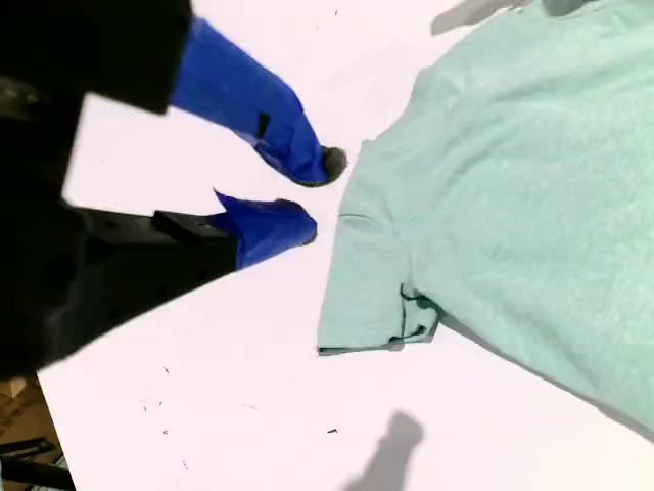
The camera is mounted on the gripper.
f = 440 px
Find the distance between the spot at [76, 377] and the camera.
(A) 17 cm (B) 60 cm (C) 32 cm
-> (C)
Find the distance between the spot at [337, 458] and the camera.
(A) 19 cm (B) 34 cm
-> (A)
Find the distance between the spot at [491, 434] and the camera.
(A) 11 cm (B) 7 cm (C) 16 cm
-> (C)
Find the distance between the spot at [252, 296] and the camera.
(A) 26 cm (B) 125 cm (C) 57 cm
-> (A)
Find the distance between the spot at [159, 425] and the camera.
(A) 25 cm (B) 42 cm
-> (A)
